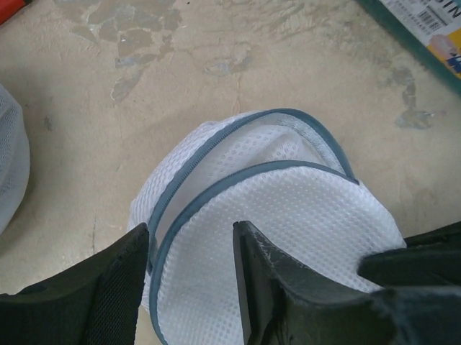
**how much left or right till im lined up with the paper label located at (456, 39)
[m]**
right by 0.184

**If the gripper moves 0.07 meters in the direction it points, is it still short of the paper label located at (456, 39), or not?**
yes

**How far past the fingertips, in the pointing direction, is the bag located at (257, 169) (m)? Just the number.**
0.037

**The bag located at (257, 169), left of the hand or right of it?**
right

